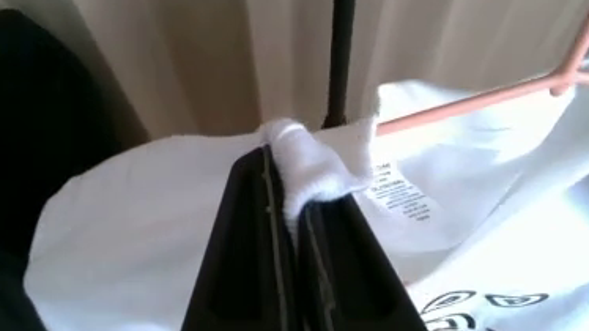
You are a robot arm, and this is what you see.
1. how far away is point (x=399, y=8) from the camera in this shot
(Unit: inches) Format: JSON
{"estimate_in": 31.9}
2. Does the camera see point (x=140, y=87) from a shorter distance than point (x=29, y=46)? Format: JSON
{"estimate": false}
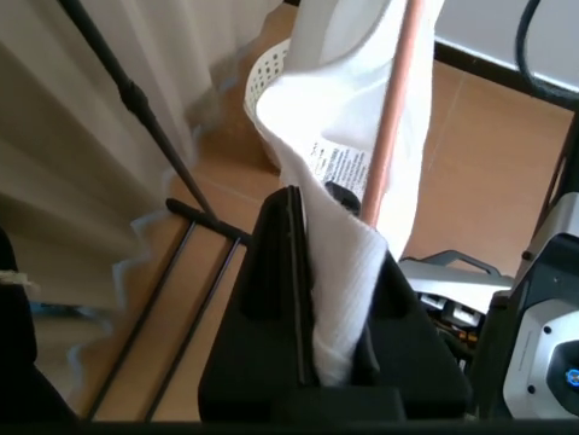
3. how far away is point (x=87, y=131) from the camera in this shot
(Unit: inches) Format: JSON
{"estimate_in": 31.3}
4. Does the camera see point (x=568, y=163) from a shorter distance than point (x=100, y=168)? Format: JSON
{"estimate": true}
